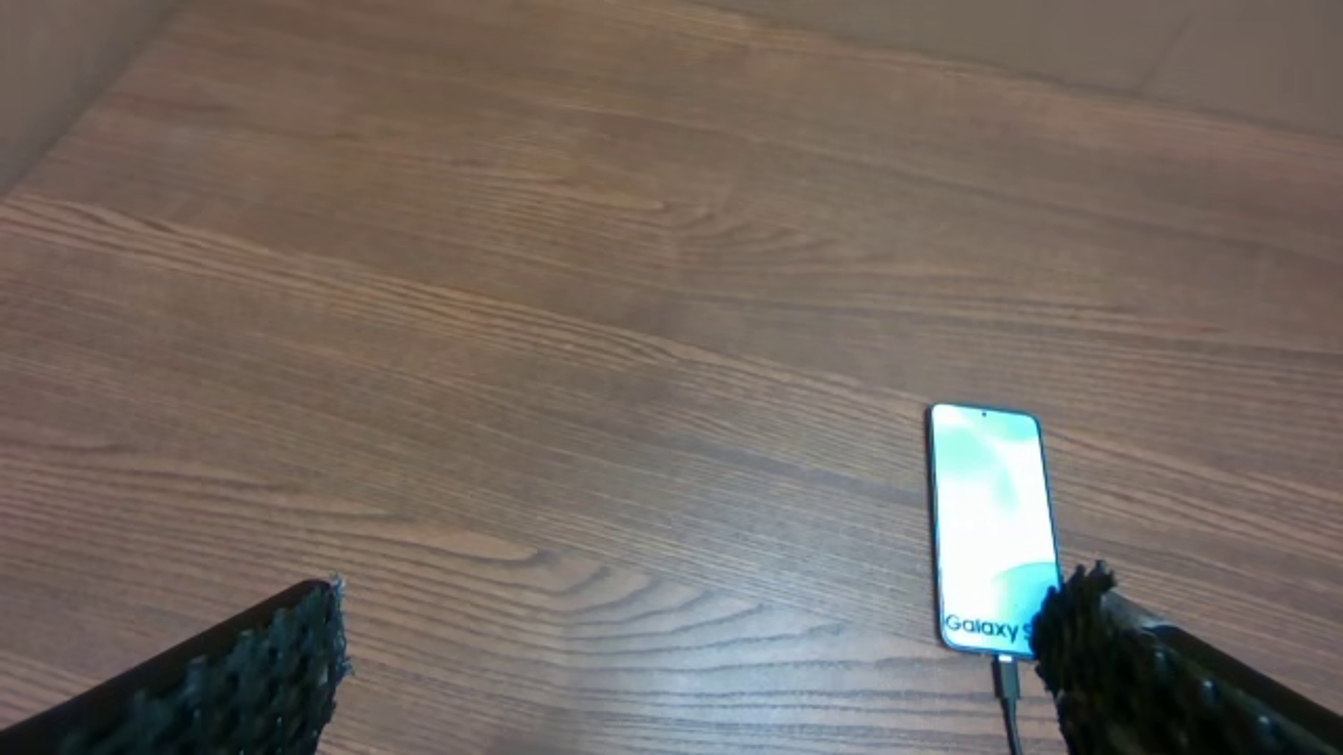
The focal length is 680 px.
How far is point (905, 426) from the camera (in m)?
0.461
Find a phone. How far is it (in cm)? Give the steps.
Location: (995, 548)
Opposite edges: (987, 407), (1002, 654)
Apparent span = sqrt((1002 - 987)**2 + (654 - 407)**2) = 247 px
Real span ~ 15.7 cm
Distance = focal length * real span / apparent span = 680 * 15.7 / 247 = 43.2 cm
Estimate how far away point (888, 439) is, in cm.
45.6
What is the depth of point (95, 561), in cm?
38.6
